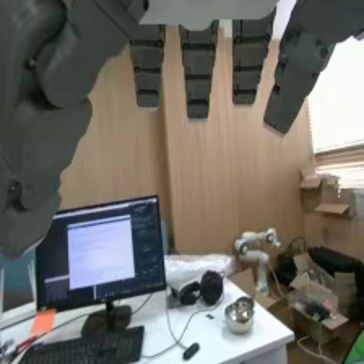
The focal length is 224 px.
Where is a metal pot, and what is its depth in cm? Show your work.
Location: (239, 315)
Edge pixels: (226, 315), (252, 315)
Size in pixels = 252 - 226 = 26 px
True size ≈ 9.6 cm
Depth = focal length × true size / size in pixels = 224 × 9.6 / 26 = 82.7 cm
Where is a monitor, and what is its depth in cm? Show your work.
Location: (101, 254)
Edge pixels: (35, 264), (164, 254)
Size in pixels = √((164 - 35)² + (264 - 254)²) = 129 px
True size ≈ 54.0 cm
Depth = focal length × true size / size in pixels = 224 × 54.0 / 129 = 93.8 cm
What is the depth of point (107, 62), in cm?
261.6
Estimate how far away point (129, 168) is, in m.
2.63
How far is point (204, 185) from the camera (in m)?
2.73
